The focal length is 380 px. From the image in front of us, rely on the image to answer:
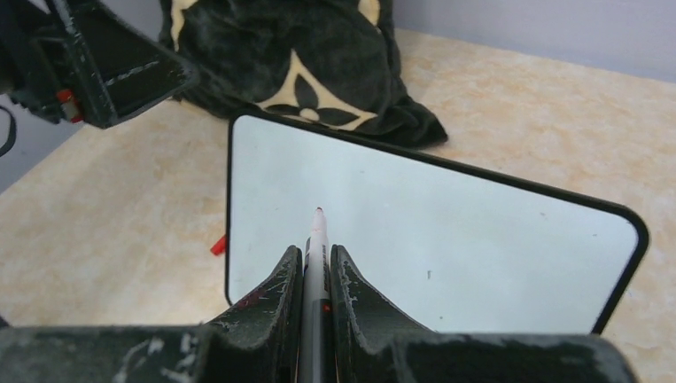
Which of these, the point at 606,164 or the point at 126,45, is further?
the point at 606,164

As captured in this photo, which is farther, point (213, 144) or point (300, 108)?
point (213, 144)

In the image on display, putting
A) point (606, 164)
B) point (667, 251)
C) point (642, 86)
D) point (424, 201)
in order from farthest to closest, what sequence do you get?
point (642, 86)
point (606, 164)
point (667, 251)
point (424, 201)

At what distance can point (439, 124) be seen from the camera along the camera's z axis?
0.526m

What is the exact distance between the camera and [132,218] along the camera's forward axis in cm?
50.7

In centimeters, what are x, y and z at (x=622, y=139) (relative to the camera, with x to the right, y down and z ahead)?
(36.2, -6.6, 49.2)

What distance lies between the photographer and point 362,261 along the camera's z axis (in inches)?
11.99

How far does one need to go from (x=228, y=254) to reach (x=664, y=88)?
24.37 inches

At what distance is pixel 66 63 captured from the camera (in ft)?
0.674

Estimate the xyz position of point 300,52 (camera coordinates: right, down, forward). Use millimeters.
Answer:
(-46, -169, 469)

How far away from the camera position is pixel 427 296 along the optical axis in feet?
0.930

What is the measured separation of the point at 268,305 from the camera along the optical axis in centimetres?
8.5

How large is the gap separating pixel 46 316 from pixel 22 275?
81mm

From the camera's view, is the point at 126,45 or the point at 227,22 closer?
the point at 126,45

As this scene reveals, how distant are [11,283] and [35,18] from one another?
42.7 cm

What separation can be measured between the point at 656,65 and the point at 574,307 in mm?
499

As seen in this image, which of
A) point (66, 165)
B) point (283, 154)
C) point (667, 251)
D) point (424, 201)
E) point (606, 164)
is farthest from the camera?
point (66, 165)

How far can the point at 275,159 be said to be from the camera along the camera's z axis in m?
0.310

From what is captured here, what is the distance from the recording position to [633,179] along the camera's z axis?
1.496ft

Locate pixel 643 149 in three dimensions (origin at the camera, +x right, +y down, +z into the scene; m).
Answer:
(0.379, -0.052, 0.480)

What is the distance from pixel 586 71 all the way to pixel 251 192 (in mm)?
537

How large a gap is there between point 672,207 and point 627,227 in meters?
0.304

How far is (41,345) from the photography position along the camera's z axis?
3.2 cm
